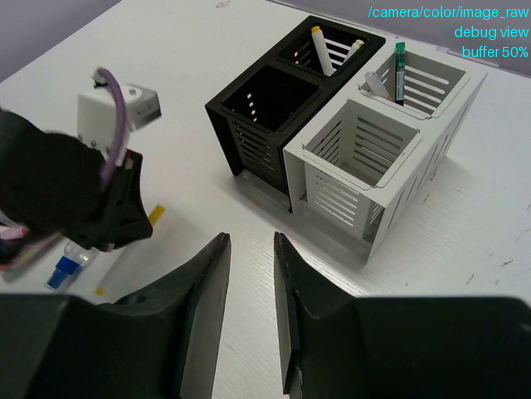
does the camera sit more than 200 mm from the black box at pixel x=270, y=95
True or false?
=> true
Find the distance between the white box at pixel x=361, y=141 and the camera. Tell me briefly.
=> Depth: 355 mm.
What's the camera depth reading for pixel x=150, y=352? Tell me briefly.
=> Maybe 54 mm.
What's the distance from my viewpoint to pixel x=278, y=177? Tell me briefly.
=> About 389 mm.
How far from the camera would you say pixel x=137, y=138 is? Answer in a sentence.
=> The camera is 528 mm from pixel x=137, y=138.
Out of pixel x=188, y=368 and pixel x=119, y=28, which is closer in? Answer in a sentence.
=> Pixel x=188, y=368 sits closer.
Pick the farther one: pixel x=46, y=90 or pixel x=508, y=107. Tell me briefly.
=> pixel x=46, y=90
